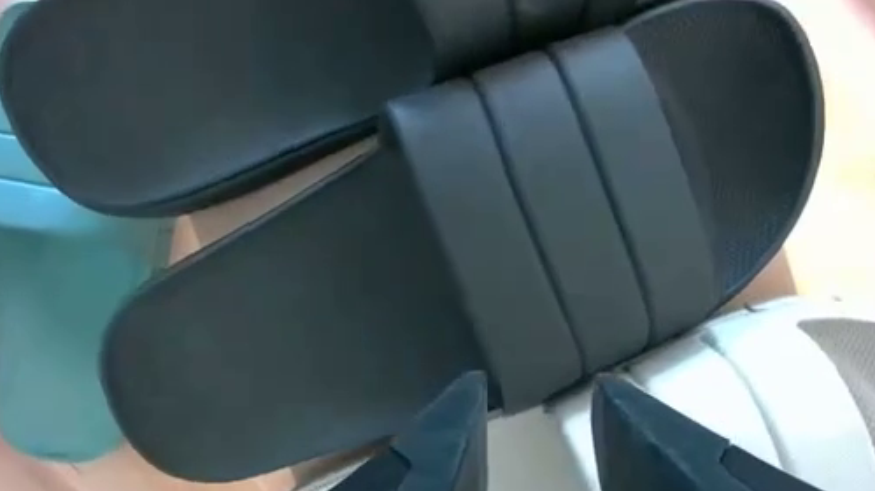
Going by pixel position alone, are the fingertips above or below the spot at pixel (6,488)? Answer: Above.
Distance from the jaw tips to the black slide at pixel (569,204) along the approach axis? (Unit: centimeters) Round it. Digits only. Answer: 7
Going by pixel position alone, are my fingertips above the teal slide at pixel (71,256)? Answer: No.
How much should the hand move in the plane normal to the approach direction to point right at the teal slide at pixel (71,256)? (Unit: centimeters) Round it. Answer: 25 to the left / 3 down
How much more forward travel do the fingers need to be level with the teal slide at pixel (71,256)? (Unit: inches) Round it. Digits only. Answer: 8
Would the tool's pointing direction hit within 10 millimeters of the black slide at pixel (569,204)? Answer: No.
